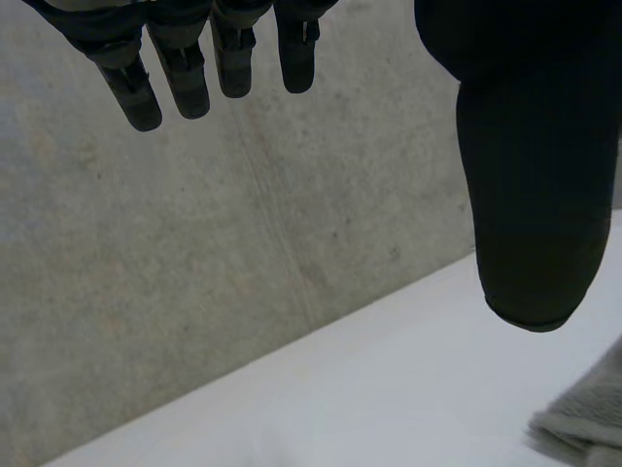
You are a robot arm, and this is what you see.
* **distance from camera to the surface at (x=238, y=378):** 61.0 centimeters
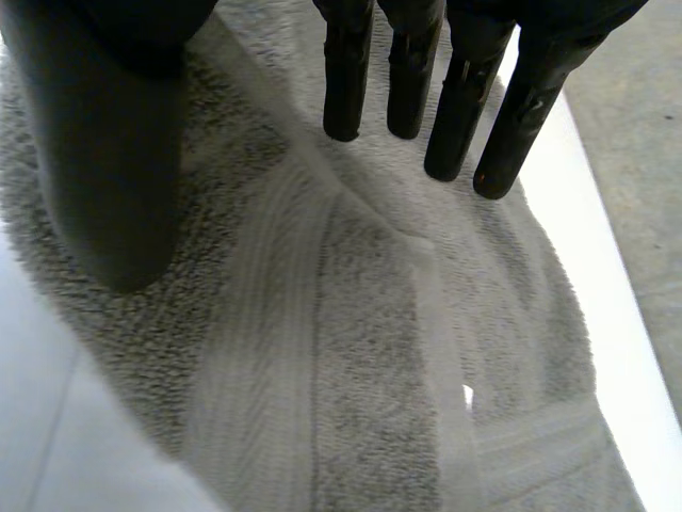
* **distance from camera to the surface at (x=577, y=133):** 60.6 centimeters
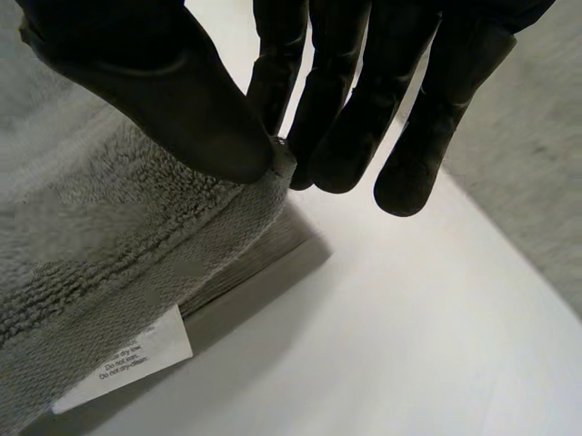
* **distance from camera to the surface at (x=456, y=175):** 52.9 centimeters
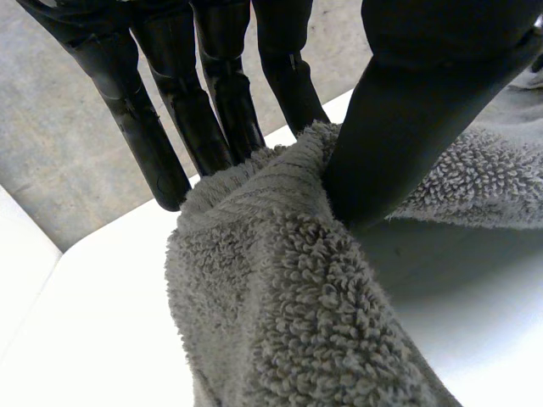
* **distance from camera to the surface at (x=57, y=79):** 57.3 centimeters
